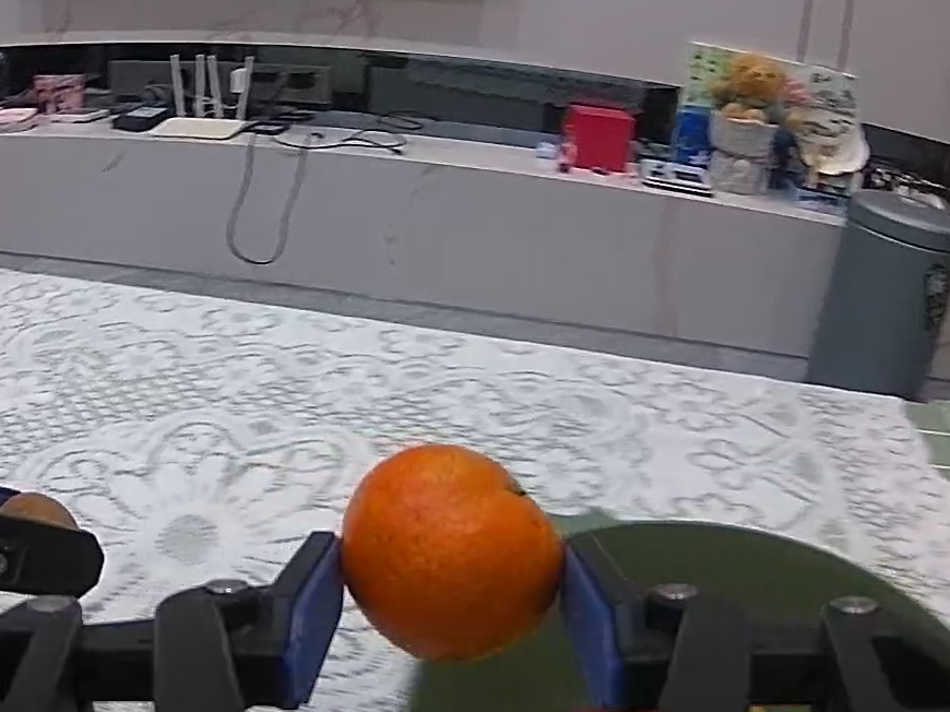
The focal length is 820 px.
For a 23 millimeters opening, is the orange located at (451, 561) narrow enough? no
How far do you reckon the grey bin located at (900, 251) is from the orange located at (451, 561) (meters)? 1.444 meters
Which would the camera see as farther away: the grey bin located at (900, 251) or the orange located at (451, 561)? the grey bin
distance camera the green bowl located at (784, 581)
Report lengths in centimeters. 28.5 centimeters
